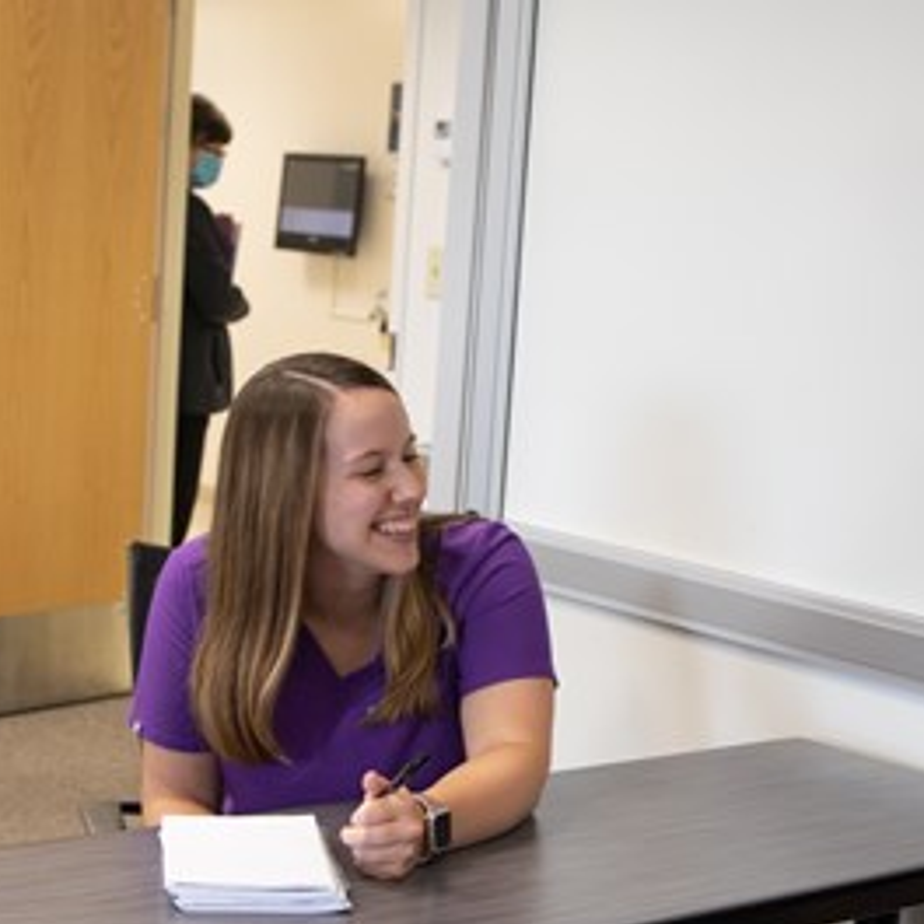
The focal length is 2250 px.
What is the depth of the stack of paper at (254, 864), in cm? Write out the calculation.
Edges: (160, 866), (341, 868)
Physical size ≈ 16.2 cm
Size in pixels = √((341 − 160)² + (868 − 866)²) = 181 px
Depth = focal length × physical size ÷ size in pixels = 2250 × 16.2 ÷ 181 = 201.4 cm
